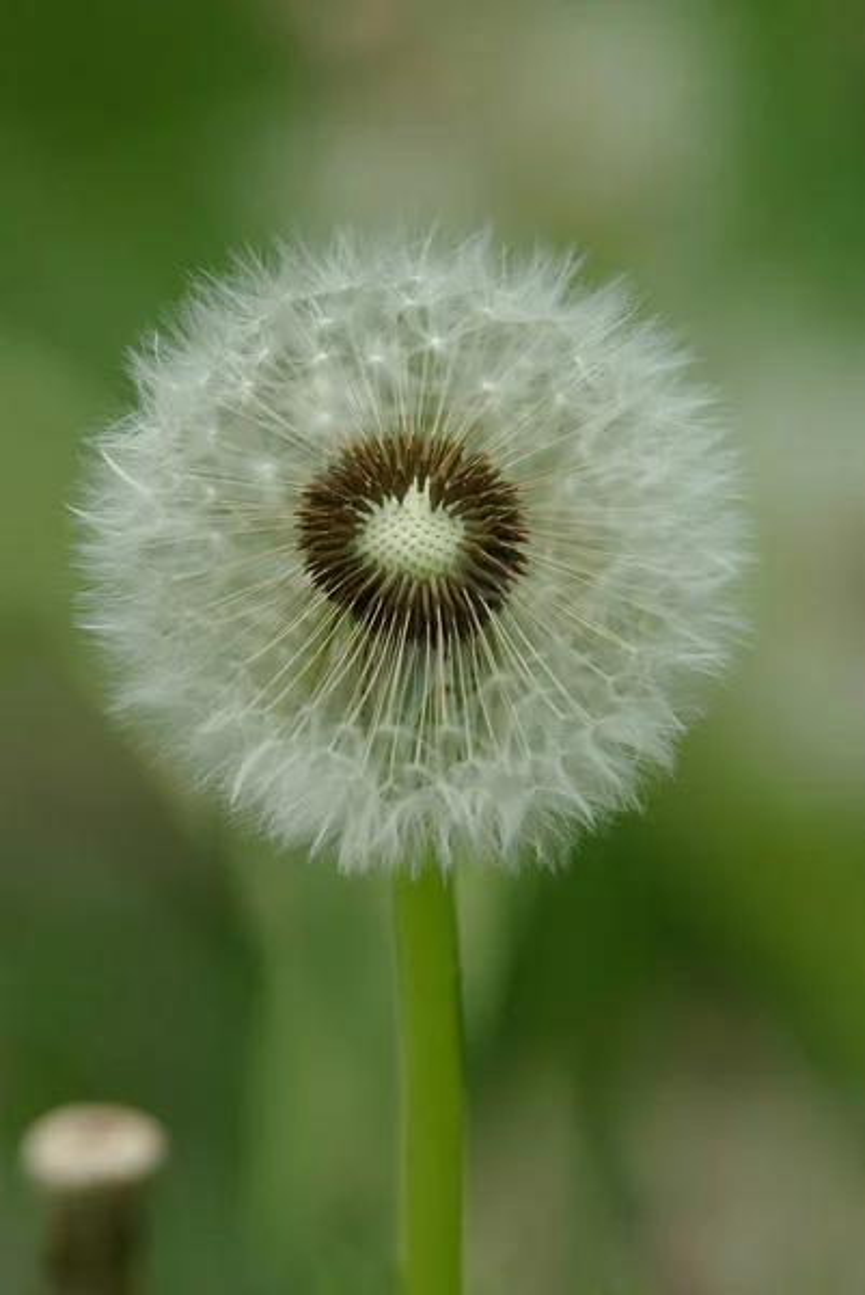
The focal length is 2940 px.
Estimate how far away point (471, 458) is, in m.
0.20
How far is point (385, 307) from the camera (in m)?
0.21
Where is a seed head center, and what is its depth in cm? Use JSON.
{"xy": [413, 536], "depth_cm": 19.3}
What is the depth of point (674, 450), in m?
0.20
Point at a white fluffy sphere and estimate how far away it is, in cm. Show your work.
Location: (417, 553)
Opposite edges: (87, 482), (734, 624)
Size in pixels = sqrt((734 - 87)^2 + (624 - 482)^2) = 662 px
Physical size ≈ 4.6 cm
Depth = focal length * physical size / size in pixels = 2940 * 4.6 / 662 = 20.4 cm
